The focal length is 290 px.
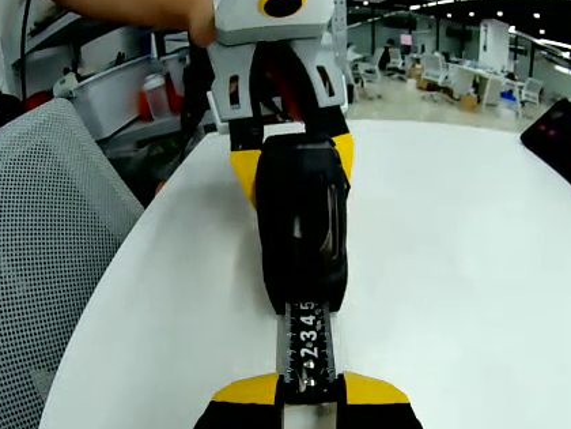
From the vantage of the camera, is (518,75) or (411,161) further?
(518,75)

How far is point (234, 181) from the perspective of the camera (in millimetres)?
331

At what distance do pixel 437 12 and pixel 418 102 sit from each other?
2.976 m

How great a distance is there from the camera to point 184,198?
30.7 centimetres

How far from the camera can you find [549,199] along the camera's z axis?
0.789 ft

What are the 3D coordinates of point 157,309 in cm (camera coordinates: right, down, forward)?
(-8.8, 6.3, 17.4)

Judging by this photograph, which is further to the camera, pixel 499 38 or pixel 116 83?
pixel 499 38

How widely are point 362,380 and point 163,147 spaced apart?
157.1cm

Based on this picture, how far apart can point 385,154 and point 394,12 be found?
6169 millimetres

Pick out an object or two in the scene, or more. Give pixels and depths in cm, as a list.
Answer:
- tape measure [303,224]: 14.6 cm

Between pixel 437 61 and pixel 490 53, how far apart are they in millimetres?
1563

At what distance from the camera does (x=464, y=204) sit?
24.5 centimetres

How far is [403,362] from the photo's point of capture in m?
0.127

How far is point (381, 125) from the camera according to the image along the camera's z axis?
1.554ft

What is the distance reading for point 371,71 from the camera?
4.708m

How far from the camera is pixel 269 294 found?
0.539ft

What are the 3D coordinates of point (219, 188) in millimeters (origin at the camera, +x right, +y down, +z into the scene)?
(-75, -29, 320)

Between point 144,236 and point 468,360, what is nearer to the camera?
point 468,360
